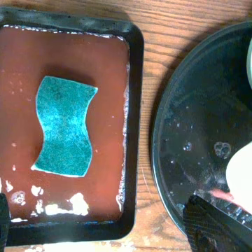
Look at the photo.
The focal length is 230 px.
### fingers to the teal sponge seen at (65, 126) how far
Reply in plain English.
20.7 cm from the fingertips.

### fingers to the black tray seen at (200, 126) how far
Reply in plain English.
28.3 cm from the fingertips.

